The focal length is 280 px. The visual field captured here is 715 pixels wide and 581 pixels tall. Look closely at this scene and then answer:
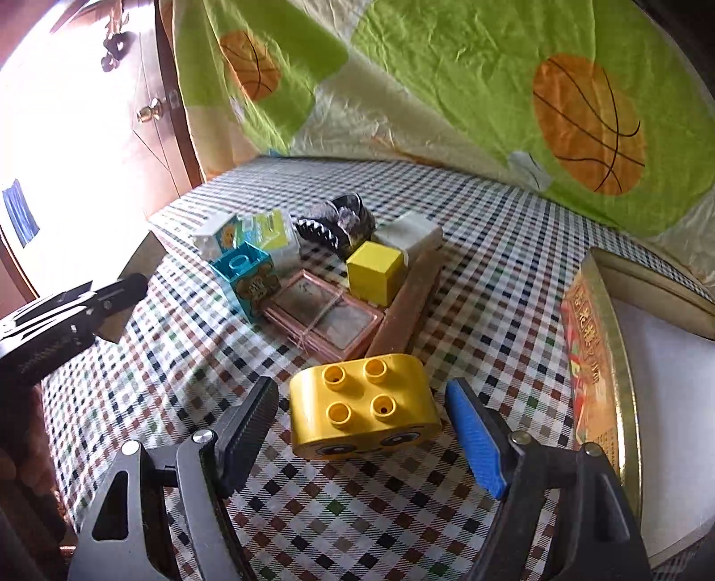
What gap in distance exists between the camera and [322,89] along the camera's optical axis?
12.49 inches

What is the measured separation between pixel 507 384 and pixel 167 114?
82.7 cm

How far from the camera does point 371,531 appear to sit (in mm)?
90

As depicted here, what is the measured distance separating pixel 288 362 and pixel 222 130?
602 mm

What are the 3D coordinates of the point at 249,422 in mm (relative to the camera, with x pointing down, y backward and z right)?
(39, -83, -38)

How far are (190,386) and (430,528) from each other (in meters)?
0.155

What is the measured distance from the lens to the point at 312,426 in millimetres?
92

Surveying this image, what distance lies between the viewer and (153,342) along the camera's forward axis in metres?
0.170

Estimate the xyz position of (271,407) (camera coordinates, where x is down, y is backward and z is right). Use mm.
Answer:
(40, -103, -36)

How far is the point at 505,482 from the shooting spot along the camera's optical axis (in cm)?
5.5

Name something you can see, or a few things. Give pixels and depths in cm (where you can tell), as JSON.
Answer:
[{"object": "yellow cube", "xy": [375, 271], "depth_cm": 16.3}, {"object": "clear pinkish case", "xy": [326, 315]}, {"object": "yellow studded brick", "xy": [363, 407], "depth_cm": 9.5}, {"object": "grey box", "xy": [143, 259], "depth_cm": 14.0}, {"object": "white block", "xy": [413, 235], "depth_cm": 20.1}, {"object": "blue block", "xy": [248, 279], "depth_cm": 15.6}]

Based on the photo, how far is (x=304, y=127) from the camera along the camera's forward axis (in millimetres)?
375

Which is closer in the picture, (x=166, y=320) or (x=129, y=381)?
(x=129, y=381)

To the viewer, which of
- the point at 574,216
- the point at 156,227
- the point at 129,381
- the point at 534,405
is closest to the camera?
the point at 534,405

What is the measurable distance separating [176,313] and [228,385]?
95 mm

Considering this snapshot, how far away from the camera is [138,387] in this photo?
0.468 feet

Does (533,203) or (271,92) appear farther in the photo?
(271,92)

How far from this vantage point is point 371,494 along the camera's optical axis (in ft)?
0.338
